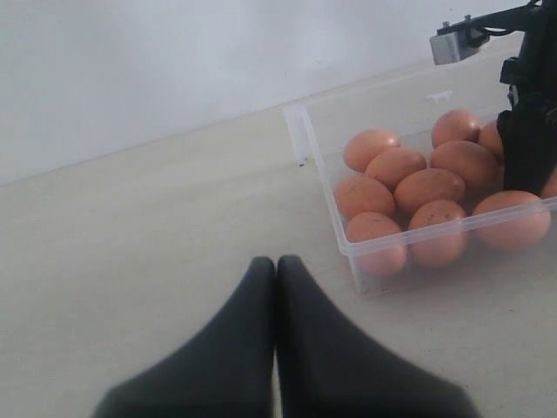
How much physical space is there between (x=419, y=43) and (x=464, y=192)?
405 mm

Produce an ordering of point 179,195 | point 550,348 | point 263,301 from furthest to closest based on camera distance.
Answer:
point 179,195, point 550,348, point 263,301

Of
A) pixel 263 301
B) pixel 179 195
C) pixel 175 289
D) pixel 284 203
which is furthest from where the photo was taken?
pixel 179 195

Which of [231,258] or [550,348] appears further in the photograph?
[231,258]

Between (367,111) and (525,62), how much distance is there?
0.631 ft

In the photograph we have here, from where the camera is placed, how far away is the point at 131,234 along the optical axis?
0.467 m

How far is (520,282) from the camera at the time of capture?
0.984 ft

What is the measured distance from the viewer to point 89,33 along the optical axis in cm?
57.9

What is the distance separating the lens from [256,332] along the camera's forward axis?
0.256 ft

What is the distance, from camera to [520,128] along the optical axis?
0.970 feet

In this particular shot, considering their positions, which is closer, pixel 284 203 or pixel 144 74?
pixel 284 203

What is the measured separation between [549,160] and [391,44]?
423 millimetres

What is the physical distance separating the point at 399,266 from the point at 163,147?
1.464ft

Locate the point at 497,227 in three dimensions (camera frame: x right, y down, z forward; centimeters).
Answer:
(14.4, 2.5, 28.3)

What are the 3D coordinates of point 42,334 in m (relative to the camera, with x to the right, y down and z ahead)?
(-0.203, 0.126, 0.375)

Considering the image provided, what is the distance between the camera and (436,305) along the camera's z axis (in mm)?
301

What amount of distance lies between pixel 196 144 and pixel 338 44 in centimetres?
26.3

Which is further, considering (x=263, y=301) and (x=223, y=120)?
(x=223, y=120)

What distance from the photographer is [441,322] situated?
0.950 ft

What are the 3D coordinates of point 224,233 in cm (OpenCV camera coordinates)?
(-5.3, 4.4, 42.6)

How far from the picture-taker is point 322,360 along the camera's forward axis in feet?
0.217

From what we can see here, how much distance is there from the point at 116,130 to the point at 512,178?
1.783ft

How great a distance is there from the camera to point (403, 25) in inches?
25.63
